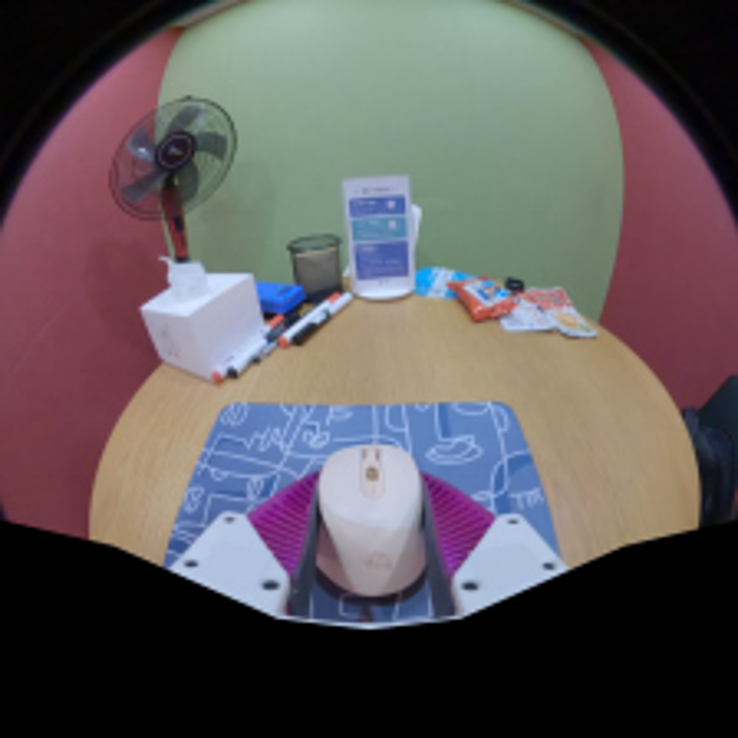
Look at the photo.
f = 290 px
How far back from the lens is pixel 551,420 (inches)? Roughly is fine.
Somewhere near 10 in.
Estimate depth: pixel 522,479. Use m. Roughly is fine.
Around 0.20 m.
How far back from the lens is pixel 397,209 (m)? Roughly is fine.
About 0.39 m from the camera.
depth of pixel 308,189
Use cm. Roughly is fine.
Roughly 100 cm from the viewpoint.
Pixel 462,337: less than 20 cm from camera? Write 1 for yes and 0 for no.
0
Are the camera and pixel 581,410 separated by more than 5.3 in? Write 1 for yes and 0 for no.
1
